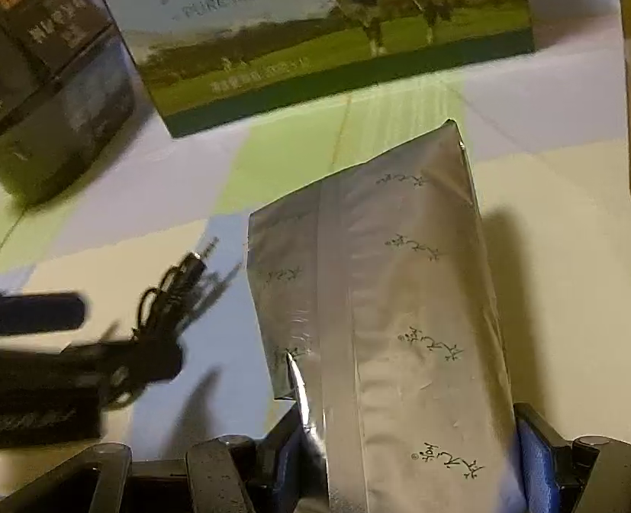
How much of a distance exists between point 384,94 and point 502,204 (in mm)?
147

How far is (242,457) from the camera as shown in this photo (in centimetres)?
9.9

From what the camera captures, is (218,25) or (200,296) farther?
(218,25)

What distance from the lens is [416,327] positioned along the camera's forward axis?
0.129 metres

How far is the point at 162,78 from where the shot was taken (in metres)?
0.389

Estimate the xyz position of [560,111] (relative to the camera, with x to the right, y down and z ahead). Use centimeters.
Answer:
(13.2, -8.1, 28.7)

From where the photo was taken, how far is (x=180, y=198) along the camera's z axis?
35.6cm

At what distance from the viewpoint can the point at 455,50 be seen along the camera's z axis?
351mm

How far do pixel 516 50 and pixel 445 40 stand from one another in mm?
48

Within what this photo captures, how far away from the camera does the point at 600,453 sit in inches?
3.29

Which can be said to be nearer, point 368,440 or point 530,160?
point 368,440

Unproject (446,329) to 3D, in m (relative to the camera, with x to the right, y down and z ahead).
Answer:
(0.030, 0.017, 0.128)

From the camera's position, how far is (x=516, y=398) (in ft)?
0.592

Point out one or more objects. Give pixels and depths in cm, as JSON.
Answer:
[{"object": "silver foil pouch", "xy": [390, 315], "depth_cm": 13.2}, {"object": "dark plastic-wrapped tub", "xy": [31, 86], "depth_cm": 37.6}]

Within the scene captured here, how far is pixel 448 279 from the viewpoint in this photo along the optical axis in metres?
0.137

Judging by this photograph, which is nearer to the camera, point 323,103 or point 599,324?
point 599,324

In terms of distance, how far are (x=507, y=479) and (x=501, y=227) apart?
15.4 cm

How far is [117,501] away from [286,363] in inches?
2.61
